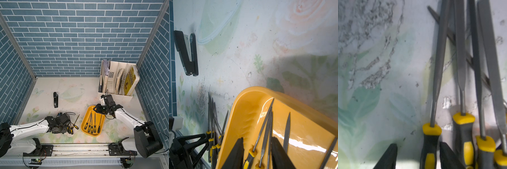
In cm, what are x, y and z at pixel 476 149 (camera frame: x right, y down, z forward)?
(5.3, 5.9, 9.1)

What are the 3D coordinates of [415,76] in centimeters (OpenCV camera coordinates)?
(-0.6, -0.6, 8.0)

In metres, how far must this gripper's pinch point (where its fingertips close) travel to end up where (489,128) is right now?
0.071

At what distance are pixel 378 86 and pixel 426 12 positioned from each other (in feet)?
0.216

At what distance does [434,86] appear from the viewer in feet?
0.263

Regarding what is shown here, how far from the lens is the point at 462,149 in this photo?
82mm

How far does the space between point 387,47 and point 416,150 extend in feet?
0.304

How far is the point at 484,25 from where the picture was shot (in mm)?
74

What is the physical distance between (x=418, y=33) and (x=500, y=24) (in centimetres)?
6.4

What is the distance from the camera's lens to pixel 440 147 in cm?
8.8

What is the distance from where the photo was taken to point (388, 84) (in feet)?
0.261

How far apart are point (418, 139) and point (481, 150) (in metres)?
0.052

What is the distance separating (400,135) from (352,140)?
4.6cm

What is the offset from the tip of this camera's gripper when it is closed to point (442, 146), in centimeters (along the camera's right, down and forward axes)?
(2.1, -0.3, -1.1)

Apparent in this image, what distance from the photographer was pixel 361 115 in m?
0.083

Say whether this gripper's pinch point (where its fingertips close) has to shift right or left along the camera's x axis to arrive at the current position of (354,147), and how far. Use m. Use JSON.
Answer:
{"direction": "left", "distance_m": 0.062}

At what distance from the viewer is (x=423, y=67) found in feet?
0.259

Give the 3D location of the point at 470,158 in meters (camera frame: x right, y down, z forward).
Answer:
(0.042, 0.061, 0.082)

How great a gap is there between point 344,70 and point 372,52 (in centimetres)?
2.7

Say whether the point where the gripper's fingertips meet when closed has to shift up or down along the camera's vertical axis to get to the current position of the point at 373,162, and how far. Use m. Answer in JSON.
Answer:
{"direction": "down", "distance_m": 0.021}

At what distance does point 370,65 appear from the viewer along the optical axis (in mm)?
76

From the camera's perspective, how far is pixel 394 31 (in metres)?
0.073
